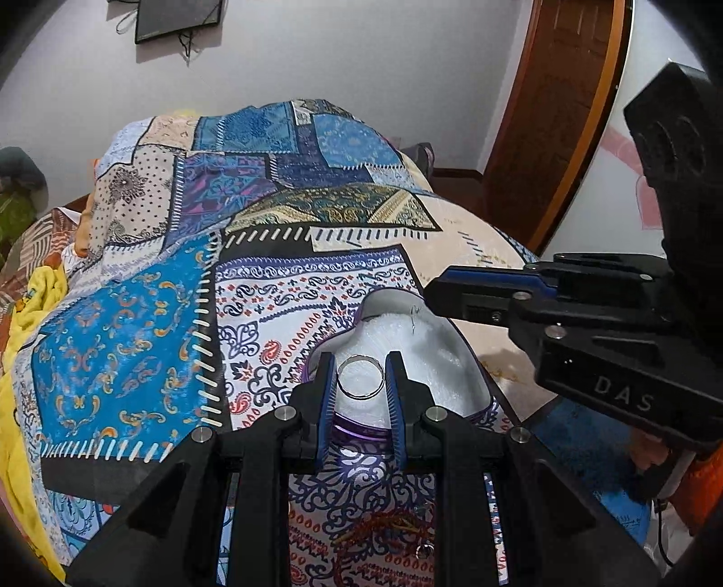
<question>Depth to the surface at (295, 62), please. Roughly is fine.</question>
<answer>Roughly 98cm</answer>
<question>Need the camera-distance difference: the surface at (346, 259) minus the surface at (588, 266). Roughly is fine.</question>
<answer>Roughly 14cm</answer>
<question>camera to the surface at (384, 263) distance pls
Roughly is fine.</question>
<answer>Roughly 25cm</answer>
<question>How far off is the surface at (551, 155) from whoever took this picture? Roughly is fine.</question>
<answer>Roughly 130cm</answer>
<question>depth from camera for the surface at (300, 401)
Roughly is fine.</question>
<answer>Roughly 9cm</answer>
